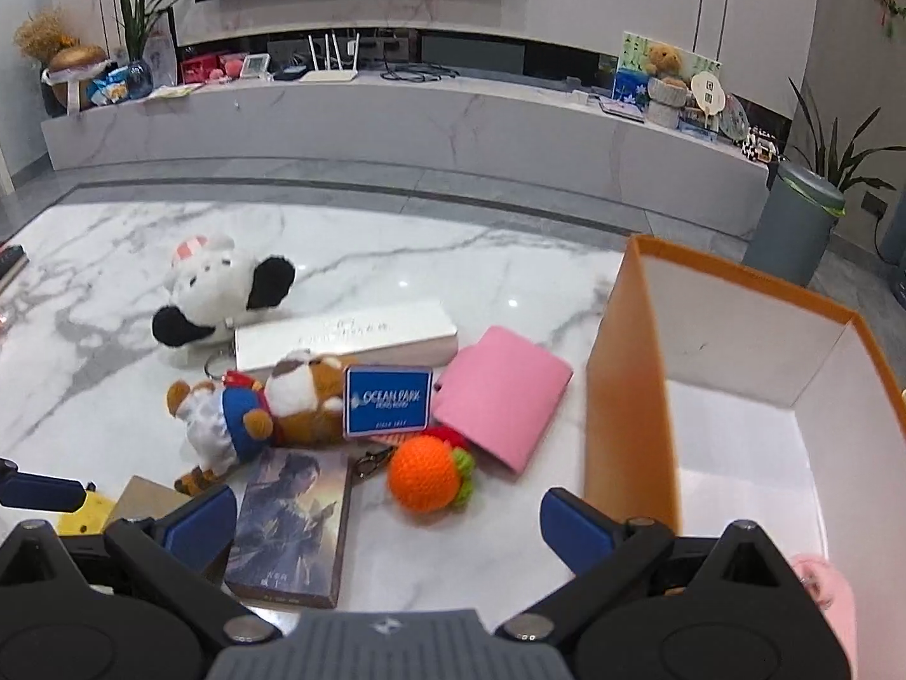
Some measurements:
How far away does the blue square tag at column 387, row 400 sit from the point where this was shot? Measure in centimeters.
The distance between the lens and the blue square tag at column 387, row 400 is 26.2cm.
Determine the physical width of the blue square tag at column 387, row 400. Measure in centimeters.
To fit around the blue square tag at column 387, row 400, the fingers should spread 3.7cm.
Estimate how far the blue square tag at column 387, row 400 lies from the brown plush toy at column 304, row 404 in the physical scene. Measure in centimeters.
A string stretched from the brown plush toy at column 304, row 404 to the blue square tag at column 387, row 400 would measure 4.6cm.
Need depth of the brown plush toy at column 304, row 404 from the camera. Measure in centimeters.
Looking through the camera, the brown plush toy at column 304, row 404 is about 25.6cm away.
